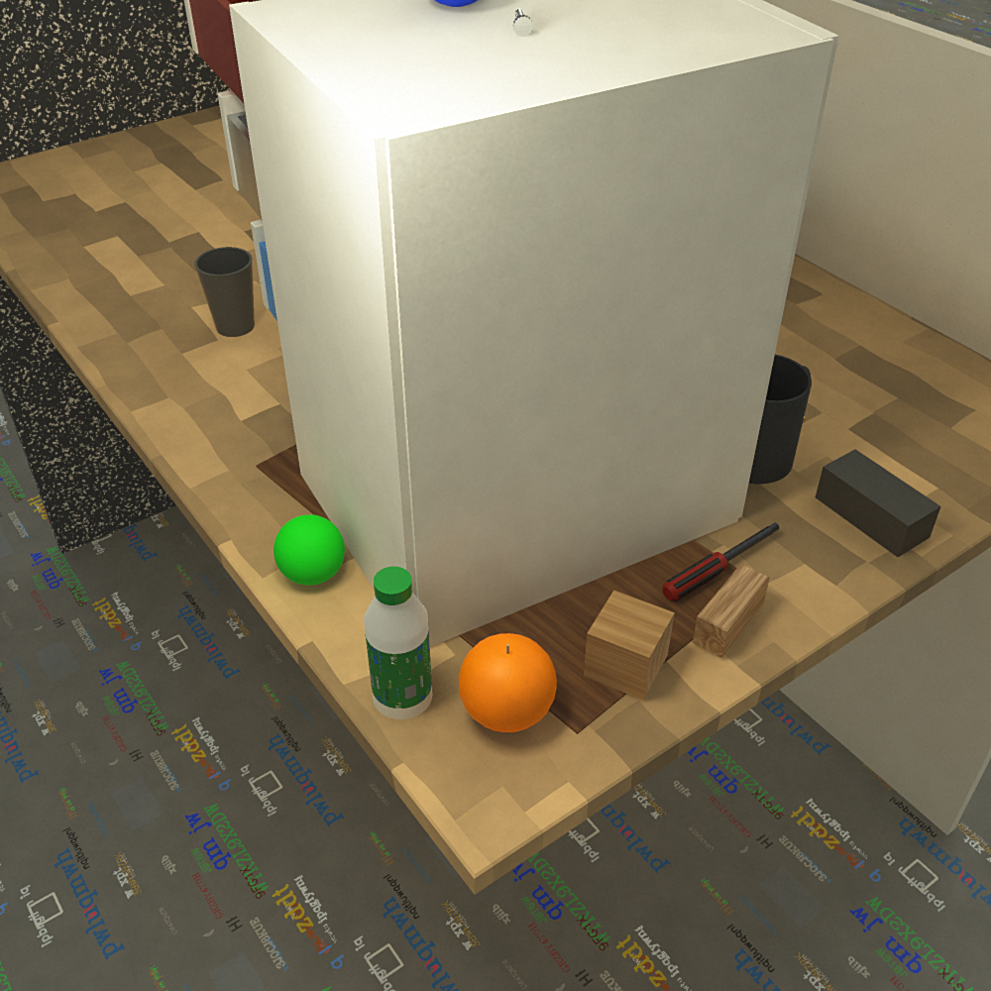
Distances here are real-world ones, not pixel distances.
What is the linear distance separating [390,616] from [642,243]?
34.6cm

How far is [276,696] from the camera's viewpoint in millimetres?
1963

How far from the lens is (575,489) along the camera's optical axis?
97.1 centimetres

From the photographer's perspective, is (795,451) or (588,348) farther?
(795,451)

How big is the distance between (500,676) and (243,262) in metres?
0.713

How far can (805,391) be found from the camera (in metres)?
1.116

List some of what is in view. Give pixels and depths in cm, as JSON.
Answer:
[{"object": "screwdriver", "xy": [710, 567], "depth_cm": 105.2}, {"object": "cup", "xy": [228, 288], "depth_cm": 132.6}]

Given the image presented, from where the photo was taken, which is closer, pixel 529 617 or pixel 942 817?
pixel 529 617

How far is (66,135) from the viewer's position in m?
1.783

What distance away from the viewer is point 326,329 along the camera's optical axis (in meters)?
0.913

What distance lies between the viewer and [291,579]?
103.9 centimetres

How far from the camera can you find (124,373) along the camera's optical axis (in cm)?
132.3

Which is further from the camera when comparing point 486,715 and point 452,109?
point 486,715

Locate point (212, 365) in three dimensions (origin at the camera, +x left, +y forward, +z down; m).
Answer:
(0.340, 1.335, -0.156)

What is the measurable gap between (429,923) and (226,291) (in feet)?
3.151

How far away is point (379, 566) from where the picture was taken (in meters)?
1.011

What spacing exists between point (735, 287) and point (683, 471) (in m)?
0.190

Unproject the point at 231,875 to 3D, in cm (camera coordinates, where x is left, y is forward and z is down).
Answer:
(40.5, 170.7, 58.3)
